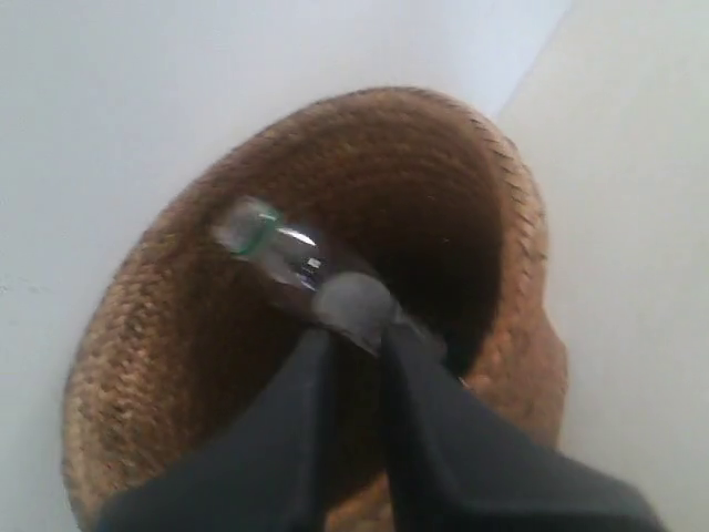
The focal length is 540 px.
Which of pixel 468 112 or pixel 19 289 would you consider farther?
pixel 19 289

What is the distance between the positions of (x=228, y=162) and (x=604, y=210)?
1.045 feet

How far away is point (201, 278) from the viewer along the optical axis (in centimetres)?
36.9

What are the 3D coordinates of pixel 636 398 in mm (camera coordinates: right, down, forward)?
(192, 106, 373)

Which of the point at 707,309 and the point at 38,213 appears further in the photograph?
the point at 707,309

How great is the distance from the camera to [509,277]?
203 millimetres

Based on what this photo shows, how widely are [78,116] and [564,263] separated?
374mm

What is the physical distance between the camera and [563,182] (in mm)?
508

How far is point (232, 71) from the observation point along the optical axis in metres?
0.352

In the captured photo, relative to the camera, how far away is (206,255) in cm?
37.0

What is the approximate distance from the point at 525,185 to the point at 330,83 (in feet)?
0.757

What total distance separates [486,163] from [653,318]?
0.240 meters

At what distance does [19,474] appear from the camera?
13.18 inches

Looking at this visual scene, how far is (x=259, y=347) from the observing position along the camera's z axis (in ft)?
1.373

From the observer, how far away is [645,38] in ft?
1.835

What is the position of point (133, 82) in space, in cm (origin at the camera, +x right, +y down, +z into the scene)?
(-12.4, -9.0, 31.2)

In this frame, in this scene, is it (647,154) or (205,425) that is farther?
(647,154)

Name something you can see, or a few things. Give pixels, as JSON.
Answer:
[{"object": "bottle", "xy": [271, 244]}]
